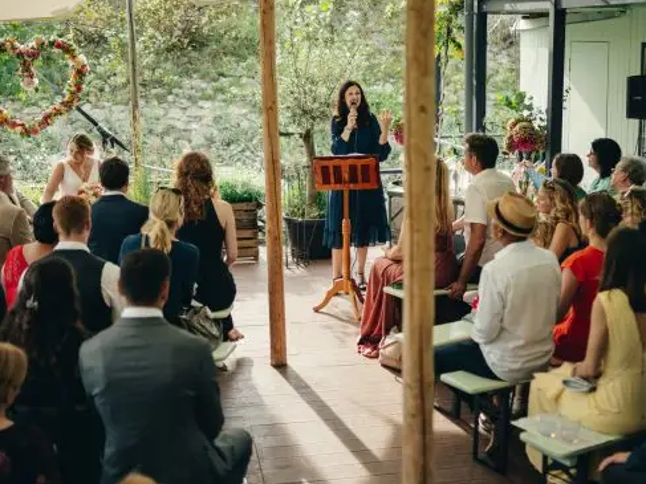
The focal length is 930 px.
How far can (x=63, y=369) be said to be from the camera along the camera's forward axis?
12.0 ft

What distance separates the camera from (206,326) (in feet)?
17.5

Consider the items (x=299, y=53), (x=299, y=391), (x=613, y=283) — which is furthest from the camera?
(x=299, y=53)

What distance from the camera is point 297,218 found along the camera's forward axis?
32.2 feet

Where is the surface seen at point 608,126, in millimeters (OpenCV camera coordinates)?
(3594, -1453, 11584)

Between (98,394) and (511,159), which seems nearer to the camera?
(98,394)

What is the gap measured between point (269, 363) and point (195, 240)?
1.10m

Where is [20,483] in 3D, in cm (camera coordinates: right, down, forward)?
(-94, 75, 294)

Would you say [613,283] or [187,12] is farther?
[187,12]

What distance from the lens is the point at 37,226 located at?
4615mm

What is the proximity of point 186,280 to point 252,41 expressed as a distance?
14624 millimetres

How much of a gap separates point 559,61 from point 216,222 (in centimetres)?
499

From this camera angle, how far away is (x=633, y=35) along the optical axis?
35.8 ft

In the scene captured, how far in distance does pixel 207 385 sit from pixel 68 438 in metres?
0.81

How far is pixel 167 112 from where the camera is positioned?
18.9 m

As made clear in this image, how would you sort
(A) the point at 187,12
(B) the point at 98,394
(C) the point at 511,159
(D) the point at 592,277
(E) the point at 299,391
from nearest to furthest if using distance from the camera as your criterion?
(B) the point at 98,394, (D) the point at 592,277, (E) the point at 299,391, (C) the point at 511,159, (A) the point at 187,12

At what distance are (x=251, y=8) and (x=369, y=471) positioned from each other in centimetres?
1573

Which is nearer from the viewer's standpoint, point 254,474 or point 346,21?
point 254,474

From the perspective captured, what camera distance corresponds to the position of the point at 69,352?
3.67 meters

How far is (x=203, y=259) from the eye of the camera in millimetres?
6040

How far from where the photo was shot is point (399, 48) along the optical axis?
19958mm

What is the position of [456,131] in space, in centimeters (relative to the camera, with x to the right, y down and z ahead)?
(240, -197, 1653)

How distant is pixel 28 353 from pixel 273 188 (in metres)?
2.79
